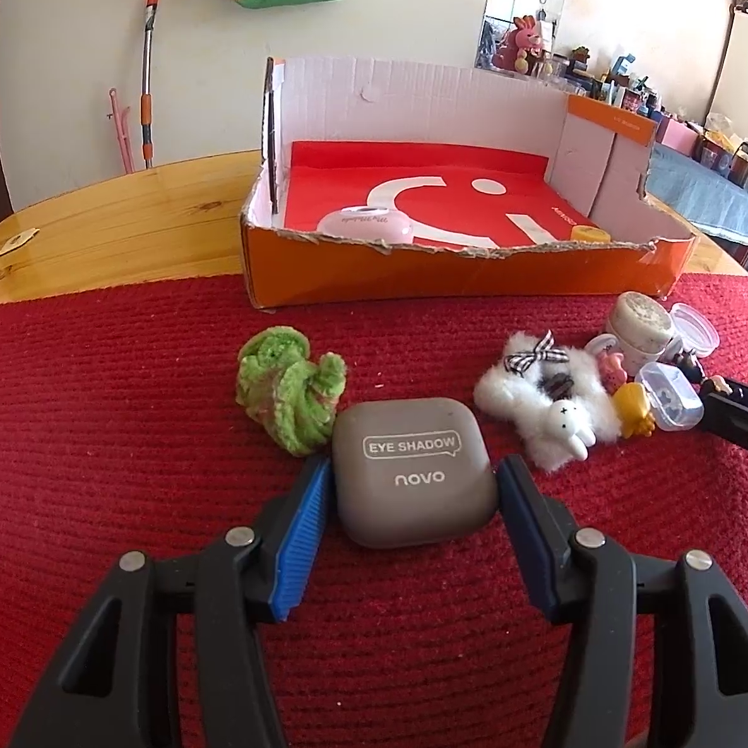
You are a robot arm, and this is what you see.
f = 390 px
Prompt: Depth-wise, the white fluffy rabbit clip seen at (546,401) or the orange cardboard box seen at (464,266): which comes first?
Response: The white fluffy rabbit clip.

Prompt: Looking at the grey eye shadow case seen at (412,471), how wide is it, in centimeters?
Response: 4.7cm.

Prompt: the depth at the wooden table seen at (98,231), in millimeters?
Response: 232mm.

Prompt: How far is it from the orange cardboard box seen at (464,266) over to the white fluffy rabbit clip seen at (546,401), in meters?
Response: 0.069m.

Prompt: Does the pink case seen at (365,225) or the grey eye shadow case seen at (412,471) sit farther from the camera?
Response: The pink case.

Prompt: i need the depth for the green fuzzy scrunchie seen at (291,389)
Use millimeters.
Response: 115mm.

